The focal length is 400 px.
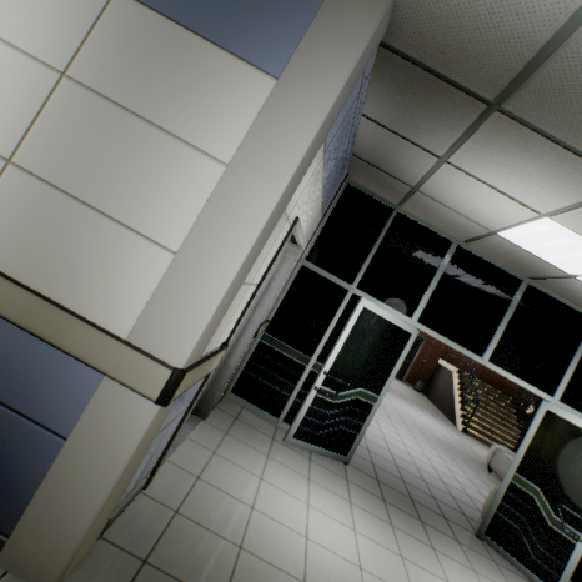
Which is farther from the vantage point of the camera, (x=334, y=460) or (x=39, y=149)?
(x=334, y=460)

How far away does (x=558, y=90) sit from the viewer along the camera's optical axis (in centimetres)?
187

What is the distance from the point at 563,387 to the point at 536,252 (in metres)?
2.18

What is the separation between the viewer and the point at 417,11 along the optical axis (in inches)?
75.6

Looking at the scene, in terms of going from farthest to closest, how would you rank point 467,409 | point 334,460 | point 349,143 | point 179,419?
1. point 467,409
2. point 334,460
3. point 349,143
4. point 179,419

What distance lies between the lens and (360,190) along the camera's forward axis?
5249mm

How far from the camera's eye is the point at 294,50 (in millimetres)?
1948

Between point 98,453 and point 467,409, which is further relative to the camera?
point 467,409

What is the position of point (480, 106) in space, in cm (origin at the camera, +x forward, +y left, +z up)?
(234, -119, 116)

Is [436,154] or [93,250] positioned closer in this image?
[93,250]

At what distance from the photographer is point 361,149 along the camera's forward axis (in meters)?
4.03

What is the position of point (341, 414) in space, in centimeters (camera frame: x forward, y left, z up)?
(510, -66, -154)

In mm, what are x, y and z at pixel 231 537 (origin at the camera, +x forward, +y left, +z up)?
(2937, 392, -1700)

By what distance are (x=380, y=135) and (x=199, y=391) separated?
8.60 ft

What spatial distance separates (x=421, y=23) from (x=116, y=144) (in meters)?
1.68

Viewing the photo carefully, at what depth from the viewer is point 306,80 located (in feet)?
6.30

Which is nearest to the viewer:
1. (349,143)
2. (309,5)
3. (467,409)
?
(309,5)

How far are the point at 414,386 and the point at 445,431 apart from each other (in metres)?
6.67

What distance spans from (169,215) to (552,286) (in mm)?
4863

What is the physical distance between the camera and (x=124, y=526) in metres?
2.59

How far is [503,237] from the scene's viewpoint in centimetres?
421

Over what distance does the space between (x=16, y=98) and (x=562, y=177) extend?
3.25 metres

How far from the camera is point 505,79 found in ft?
6.58
